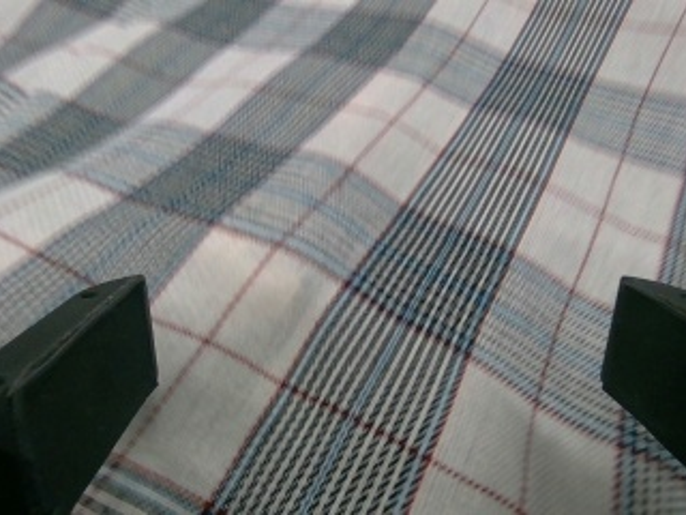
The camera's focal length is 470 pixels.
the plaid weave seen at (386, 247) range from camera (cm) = 14.8
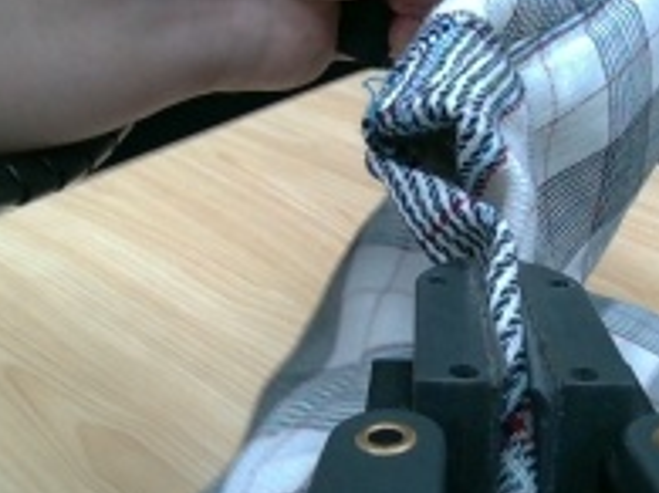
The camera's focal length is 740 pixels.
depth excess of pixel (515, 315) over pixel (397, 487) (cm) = 3.5
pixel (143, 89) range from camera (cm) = 18.6
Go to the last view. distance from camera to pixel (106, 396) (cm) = 36.1
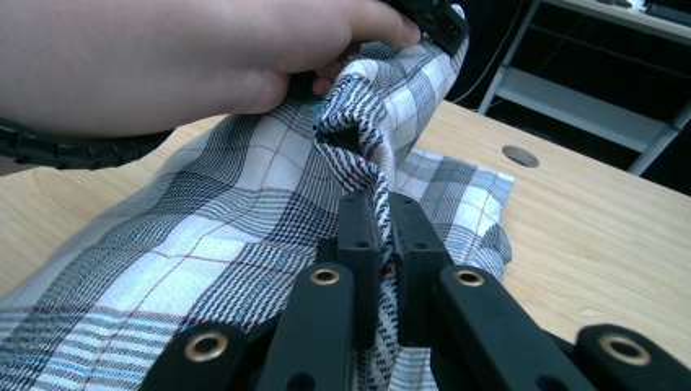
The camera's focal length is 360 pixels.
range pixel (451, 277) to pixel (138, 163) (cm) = 30.7
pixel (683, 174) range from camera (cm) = 168.3
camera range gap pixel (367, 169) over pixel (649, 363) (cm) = 7.4
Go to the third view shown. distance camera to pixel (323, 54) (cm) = 19.0
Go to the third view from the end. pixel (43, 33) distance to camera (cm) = 22.3
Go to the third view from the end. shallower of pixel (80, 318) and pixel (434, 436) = pixel (80, 318)
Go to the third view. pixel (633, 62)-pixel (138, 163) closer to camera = pixel (138, 163)
